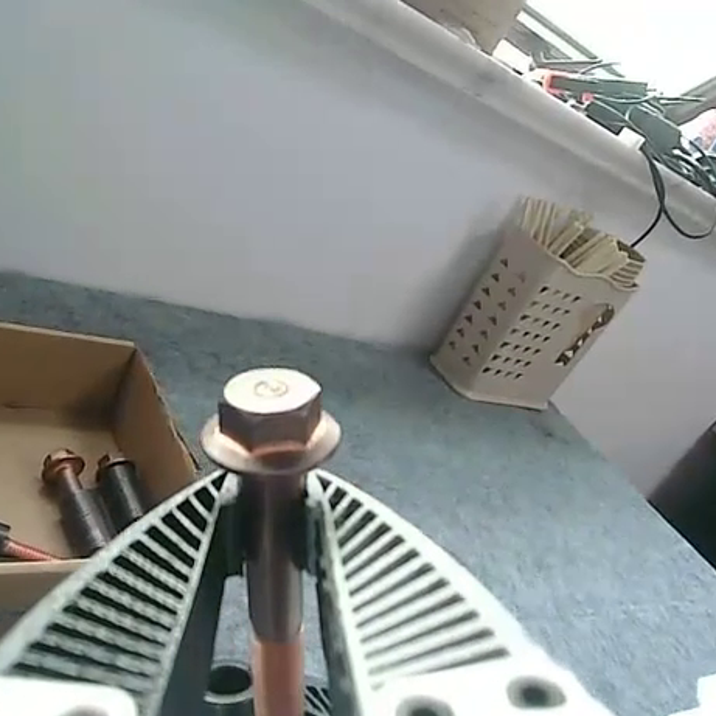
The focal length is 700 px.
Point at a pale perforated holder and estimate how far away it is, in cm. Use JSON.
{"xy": [535, 314], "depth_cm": 63.7}
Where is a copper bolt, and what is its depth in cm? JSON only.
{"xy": [272, 434], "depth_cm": 10.8}
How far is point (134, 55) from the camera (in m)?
0.43
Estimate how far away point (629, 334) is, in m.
0.84
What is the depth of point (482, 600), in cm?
9.1
